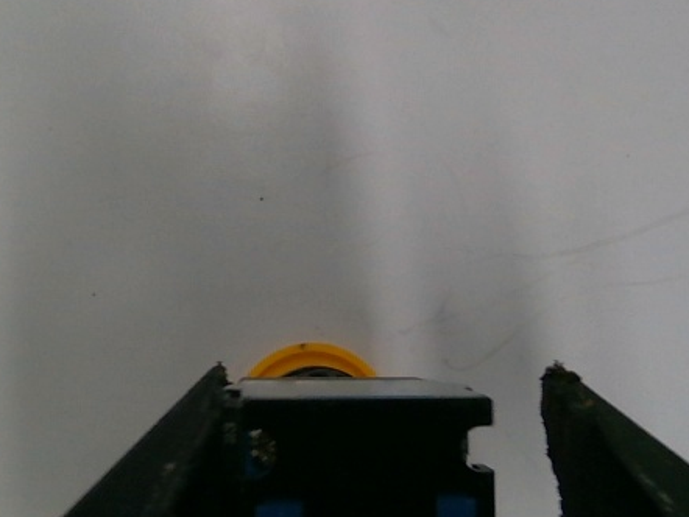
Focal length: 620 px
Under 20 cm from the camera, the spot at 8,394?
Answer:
Yes.
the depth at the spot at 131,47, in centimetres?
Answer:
Estimated at 16.3 cm.
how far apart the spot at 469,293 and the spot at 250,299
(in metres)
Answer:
0.058 m
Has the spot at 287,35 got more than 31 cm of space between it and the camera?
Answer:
No.
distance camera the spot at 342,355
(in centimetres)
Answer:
The camera is 15.6 cm from the spot at 342,355.
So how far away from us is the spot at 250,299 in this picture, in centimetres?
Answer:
15.7 cm.
